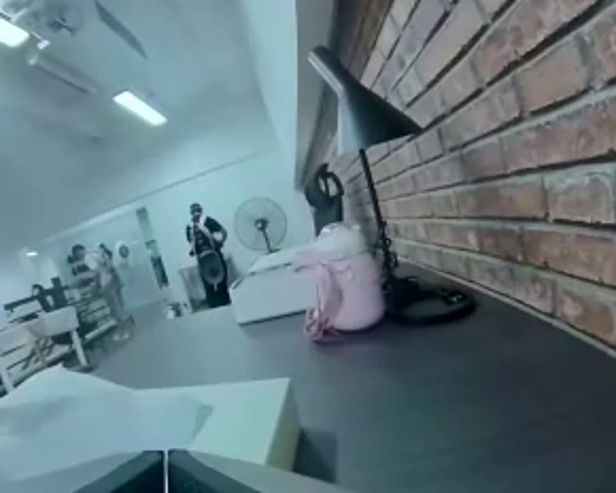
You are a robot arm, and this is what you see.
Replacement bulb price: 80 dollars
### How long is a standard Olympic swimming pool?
A standard Olympic swimming pool is 50 metres long.

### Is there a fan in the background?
Yes, there is a fan in the background.

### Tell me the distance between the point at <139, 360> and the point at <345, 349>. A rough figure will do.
0.44 m.

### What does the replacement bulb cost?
80 dollars

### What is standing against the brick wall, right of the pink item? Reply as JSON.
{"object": "black desk lamp"}

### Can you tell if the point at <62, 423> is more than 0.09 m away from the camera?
Yep.

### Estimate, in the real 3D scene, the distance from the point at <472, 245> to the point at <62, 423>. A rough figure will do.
0.67 m.

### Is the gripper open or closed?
It looks closed.

